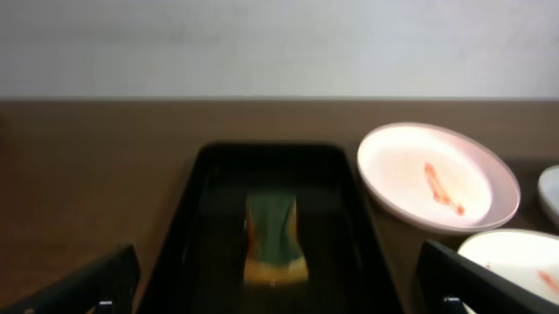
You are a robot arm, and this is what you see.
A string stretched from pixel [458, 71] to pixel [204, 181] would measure 58.3cm.
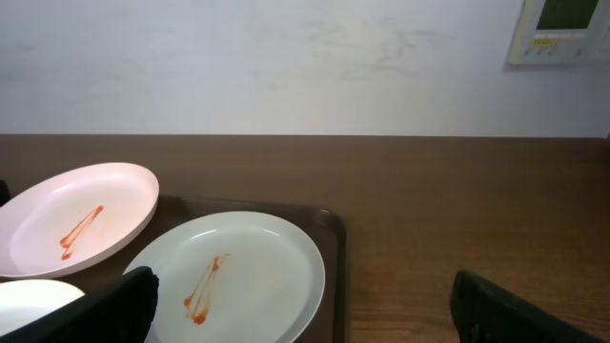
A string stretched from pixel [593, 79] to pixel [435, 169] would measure 35.9cm.
